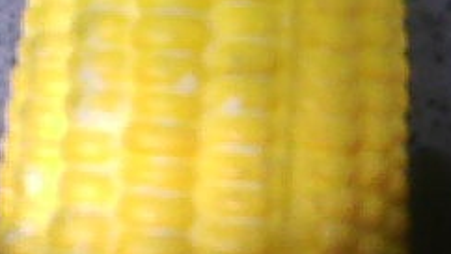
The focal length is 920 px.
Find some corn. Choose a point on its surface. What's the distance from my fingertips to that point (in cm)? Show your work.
Where the fingertips would meet: pixel (179, 253), depth ~ 11.7 cm
Corn: pixel (196, 236), depth ~ 9.3 cm
Forward = object depth - fingertip depth = 9.3 - 11.7 = -2.4 cm
Right of the fingertips ~ 0.1 cm
Down from the fingertips ~ -0.8 cm
Straight-line distance = sqrt(forward**2 + right**2 + down**2) = sqrt((-2.4)**2 + 0.1**2 + (-0.8)**2) = 2.5 cm
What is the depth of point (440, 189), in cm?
10.7
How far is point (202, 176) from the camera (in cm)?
9.4
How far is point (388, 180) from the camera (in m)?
0.102
